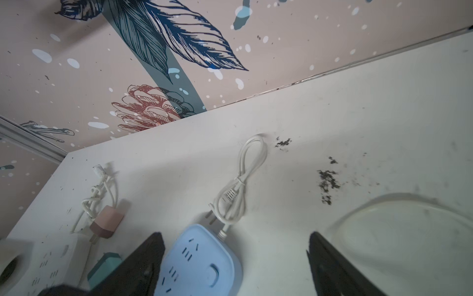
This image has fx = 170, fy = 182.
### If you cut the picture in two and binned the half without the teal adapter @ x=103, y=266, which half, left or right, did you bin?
right

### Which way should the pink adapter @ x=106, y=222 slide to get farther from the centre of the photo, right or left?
left

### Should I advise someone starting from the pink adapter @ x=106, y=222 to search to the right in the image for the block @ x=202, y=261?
yes

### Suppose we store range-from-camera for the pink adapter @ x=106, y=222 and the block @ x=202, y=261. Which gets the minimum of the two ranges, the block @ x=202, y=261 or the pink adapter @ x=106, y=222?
the block

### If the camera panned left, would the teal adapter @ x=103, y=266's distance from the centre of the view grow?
no

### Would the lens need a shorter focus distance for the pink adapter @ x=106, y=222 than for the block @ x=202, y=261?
no

